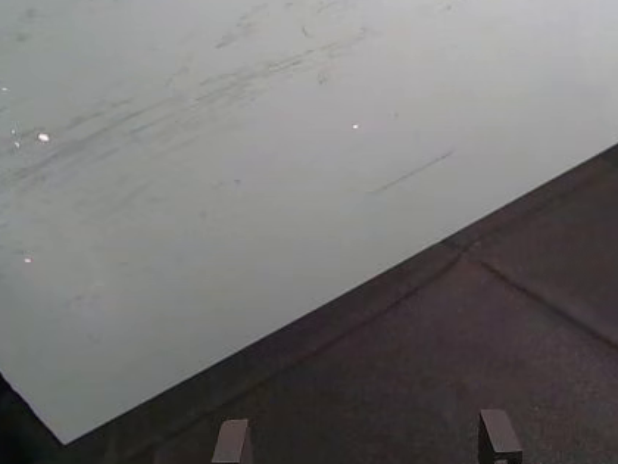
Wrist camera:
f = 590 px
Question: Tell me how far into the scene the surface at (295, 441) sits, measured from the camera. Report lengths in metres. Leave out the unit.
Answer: 0.434

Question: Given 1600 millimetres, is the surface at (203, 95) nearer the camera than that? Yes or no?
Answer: Yes

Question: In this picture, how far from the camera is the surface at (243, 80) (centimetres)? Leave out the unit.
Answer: 64.8

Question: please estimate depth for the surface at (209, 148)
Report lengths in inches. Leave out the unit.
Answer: 26.1

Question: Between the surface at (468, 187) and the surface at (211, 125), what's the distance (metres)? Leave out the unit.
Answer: 0.343

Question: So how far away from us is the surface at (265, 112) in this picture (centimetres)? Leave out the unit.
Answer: 66.5

